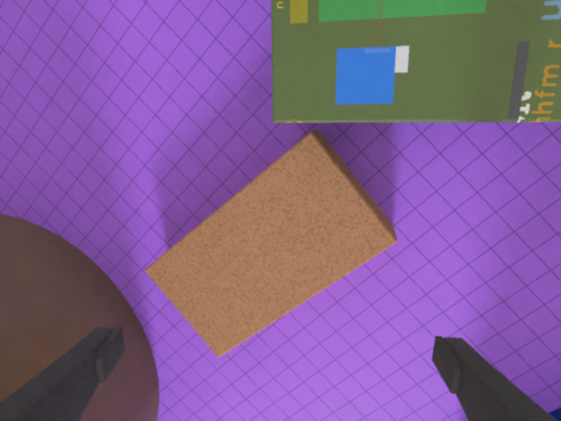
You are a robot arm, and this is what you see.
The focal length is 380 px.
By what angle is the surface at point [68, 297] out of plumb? Approx. 8°
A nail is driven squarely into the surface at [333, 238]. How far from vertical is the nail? Approx. 0°
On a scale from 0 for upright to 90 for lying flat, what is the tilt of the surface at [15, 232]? Approx. 8°
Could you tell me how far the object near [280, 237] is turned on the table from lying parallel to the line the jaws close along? Approx. 41°
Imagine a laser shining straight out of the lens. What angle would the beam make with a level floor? Approx. 71°
